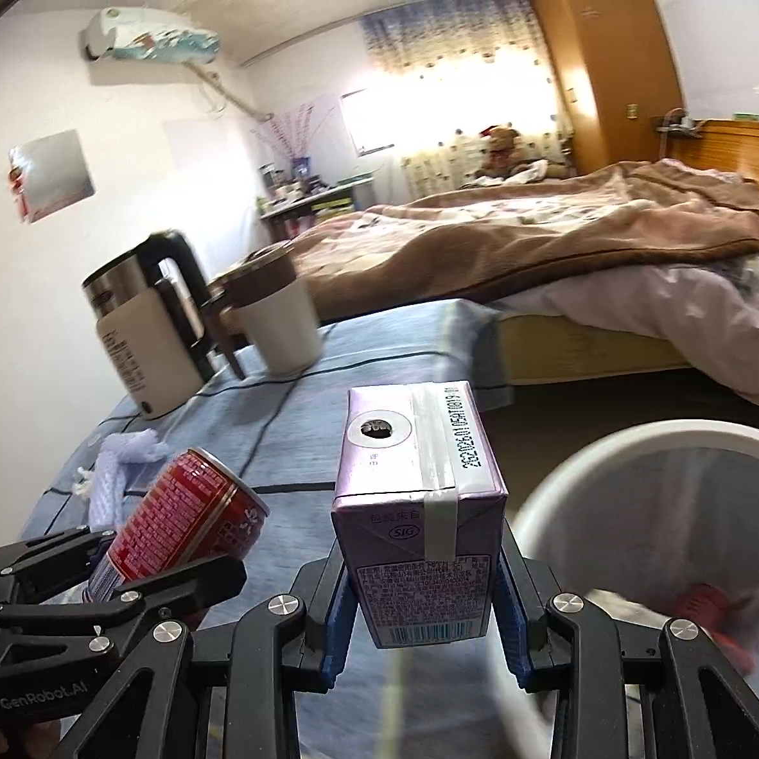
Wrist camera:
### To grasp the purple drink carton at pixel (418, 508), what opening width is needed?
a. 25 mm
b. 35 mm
b. 35 mm

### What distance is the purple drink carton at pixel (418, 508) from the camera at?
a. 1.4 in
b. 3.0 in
b. 3.0 in

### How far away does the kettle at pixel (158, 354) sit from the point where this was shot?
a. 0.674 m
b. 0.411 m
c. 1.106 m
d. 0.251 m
b. 0.411 m

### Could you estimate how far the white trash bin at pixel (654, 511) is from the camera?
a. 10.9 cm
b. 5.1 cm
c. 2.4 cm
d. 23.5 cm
d. 23.5 cm

